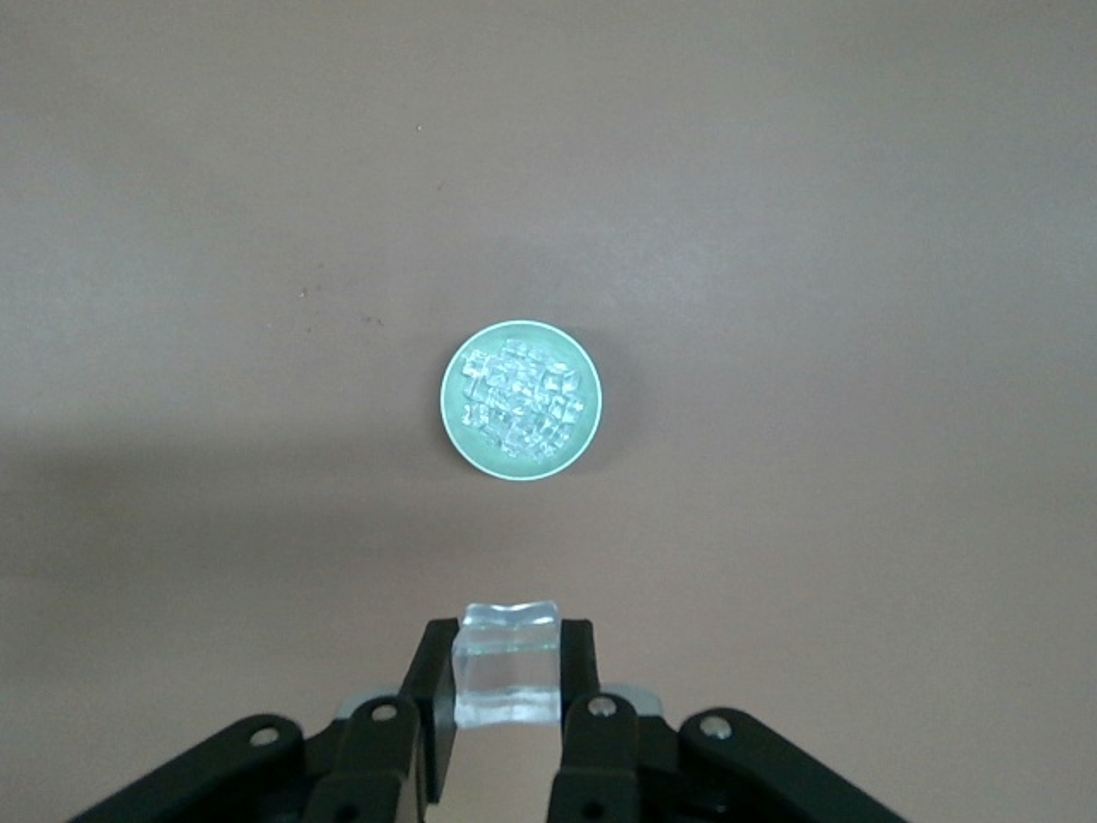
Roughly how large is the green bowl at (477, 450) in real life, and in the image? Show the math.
True size ≈ 13.5 cm
Edge pixels: (441, 400), (600, 400)
Size in pixels = 600 - 441 = 159 px
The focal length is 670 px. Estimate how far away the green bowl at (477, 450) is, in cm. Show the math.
Depth = focal length · true size / size in pixels = 670 · 13.5 / 159 = 56.9 cm
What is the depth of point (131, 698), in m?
0.63
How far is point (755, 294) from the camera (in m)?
0.59
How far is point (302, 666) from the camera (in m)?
0.63
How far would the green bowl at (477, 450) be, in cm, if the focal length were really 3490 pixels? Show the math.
Depth = focal length · true size / size in pixels = 3490 · 13.5 / 159 = 296.3 cm
